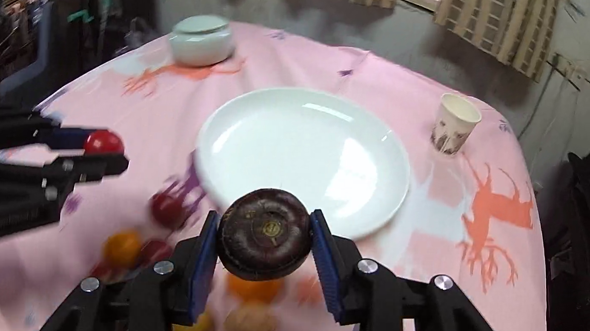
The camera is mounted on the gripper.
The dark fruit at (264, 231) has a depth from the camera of 10.3 centimetres.
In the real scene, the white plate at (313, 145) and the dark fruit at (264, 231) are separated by 24.7 centimetres, point to point.
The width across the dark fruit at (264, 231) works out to 3.8 centimetres.
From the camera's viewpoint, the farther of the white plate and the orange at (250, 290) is the white plate.
